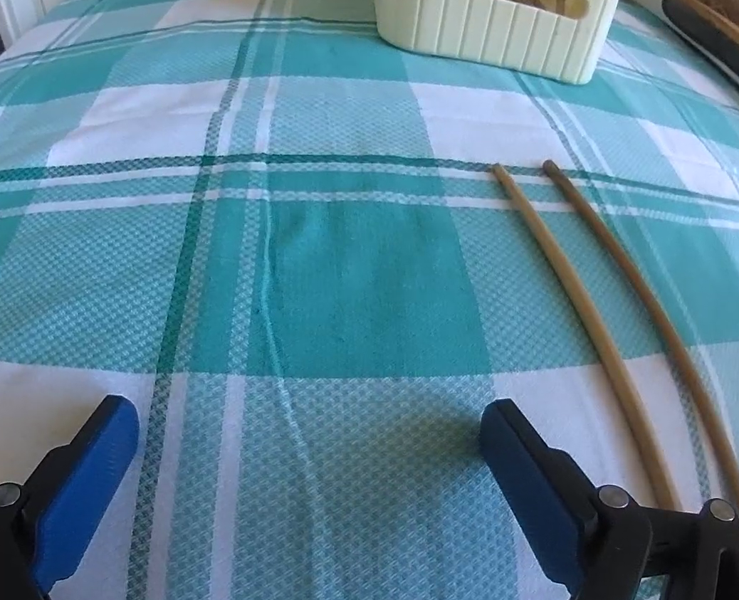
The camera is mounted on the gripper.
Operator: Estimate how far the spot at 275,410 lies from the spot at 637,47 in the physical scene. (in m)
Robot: 0.530
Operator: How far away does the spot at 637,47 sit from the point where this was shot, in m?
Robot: 0.373
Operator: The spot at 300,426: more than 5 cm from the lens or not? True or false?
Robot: True
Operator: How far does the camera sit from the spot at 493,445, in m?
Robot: 0.107
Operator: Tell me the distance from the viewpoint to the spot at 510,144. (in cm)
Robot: 20.0
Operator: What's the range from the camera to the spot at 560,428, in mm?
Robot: 121
